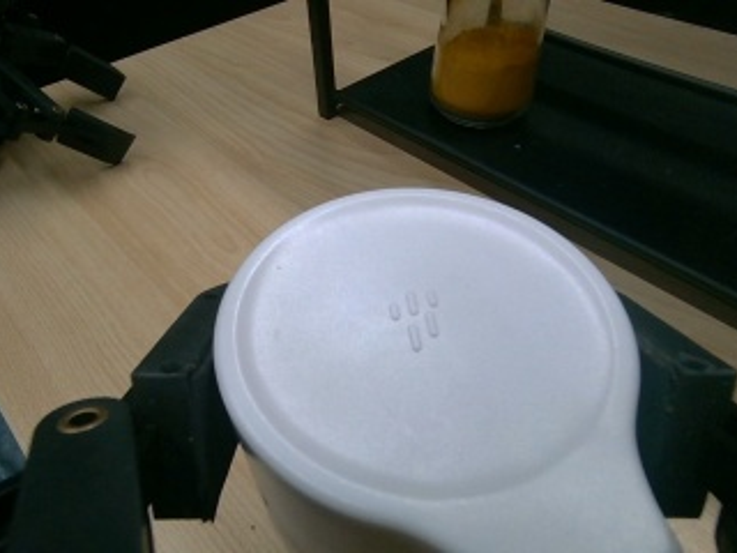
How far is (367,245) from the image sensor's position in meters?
0.076

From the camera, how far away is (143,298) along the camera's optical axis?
245mm

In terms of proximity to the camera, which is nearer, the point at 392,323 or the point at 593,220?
the point at 392,323

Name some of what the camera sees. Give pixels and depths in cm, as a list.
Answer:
- white-lidded jar [422, 355]: 6.3 cm

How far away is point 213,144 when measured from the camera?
0.338 m

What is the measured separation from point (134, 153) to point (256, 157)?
84 mm

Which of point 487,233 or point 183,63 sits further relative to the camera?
point 183,63

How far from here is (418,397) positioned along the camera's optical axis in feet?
0.196

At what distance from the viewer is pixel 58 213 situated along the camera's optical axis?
290mm

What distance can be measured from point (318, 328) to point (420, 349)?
0.045 ft

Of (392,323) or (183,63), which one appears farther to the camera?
(183,63)

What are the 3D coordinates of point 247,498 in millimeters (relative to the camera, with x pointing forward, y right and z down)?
(179, -44, 80)

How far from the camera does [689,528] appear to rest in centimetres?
17.3

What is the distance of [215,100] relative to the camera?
1.243ft

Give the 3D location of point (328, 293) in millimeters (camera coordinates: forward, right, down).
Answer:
(71, -6, 2)

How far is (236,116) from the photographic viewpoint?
14.29 inches

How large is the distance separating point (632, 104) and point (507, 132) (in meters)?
0.098

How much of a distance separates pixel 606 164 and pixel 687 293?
9.4 centimetres
